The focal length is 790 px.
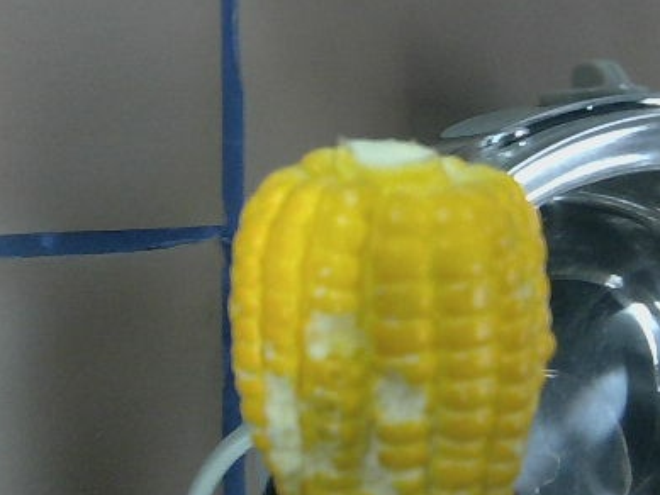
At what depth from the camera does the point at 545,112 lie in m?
0.25

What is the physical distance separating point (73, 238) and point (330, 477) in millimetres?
253

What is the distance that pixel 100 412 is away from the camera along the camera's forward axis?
1.154 feet

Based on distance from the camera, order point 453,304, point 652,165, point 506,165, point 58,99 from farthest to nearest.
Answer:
point 58,99, point 652,165, point 506,165, point 453,304

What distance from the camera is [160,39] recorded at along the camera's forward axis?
13.56 inches

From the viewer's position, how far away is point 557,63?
0.38m

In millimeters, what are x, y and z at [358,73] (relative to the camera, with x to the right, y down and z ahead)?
(13, -81, 363)

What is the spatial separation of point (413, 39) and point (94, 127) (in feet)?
0.49

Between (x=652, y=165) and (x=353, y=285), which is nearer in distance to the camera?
(x=353, y=285)

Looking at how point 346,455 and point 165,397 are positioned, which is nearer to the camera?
point 346,455

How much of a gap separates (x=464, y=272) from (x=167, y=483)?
28.1cm

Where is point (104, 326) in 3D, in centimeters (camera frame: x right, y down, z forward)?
(-9.8, 3.4, 34.9)

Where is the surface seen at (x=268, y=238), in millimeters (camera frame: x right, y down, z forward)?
(-9, -1, 121)

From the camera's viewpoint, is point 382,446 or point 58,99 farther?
point 58,99

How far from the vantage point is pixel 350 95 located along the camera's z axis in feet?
1.19

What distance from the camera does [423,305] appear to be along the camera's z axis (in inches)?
4.42

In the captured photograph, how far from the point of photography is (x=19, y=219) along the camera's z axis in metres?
0.34

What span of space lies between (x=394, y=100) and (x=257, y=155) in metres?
0.07

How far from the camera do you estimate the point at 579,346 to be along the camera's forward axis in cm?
36.2

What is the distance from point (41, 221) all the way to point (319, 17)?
0.15 meters

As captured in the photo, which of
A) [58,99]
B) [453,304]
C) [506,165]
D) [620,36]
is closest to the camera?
[453,304]

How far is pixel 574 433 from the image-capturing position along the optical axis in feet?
1.19

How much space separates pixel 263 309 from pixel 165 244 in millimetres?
242
